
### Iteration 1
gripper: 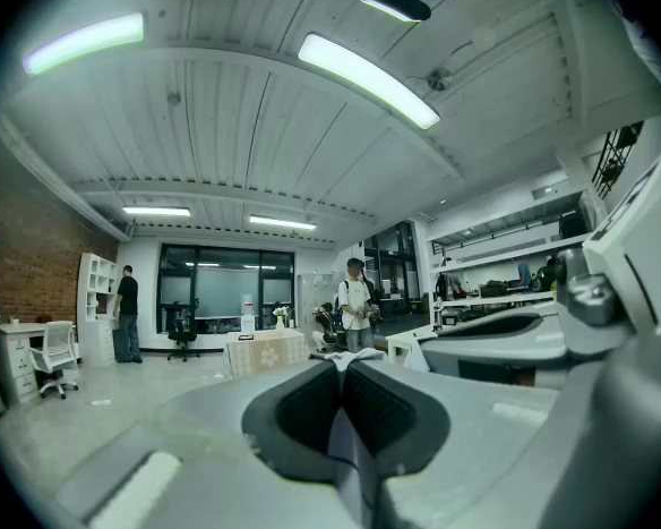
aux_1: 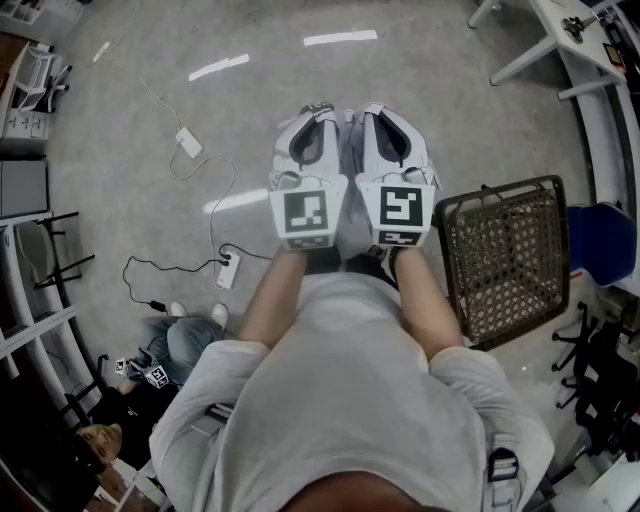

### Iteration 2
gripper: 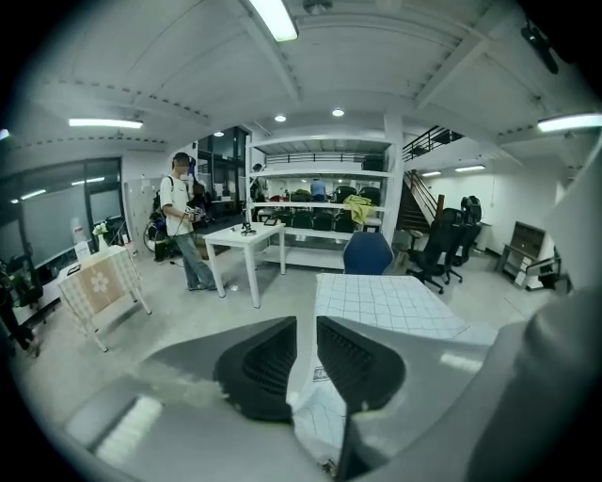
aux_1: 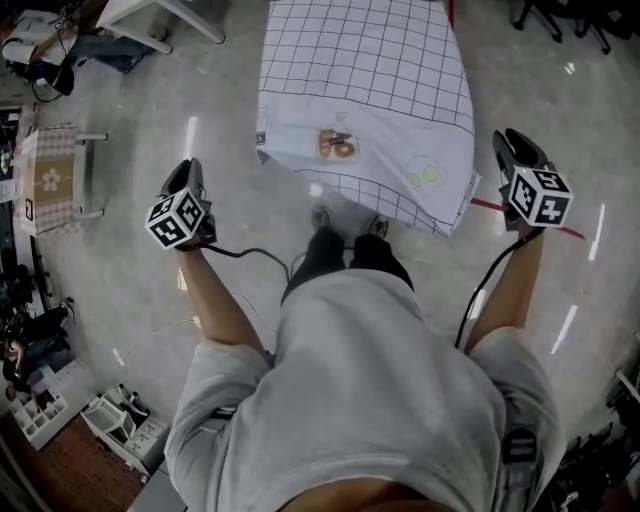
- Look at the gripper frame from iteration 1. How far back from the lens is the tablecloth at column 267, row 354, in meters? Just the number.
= 1.49
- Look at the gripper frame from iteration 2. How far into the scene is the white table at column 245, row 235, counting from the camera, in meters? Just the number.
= 1.22
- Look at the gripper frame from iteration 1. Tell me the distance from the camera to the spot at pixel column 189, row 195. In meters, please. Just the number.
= 2.06
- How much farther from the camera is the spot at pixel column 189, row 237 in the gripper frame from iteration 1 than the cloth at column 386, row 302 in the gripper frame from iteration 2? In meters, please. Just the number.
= 2.84
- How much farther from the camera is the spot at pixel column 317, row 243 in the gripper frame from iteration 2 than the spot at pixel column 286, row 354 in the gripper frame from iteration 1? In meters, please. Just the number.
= 0.98
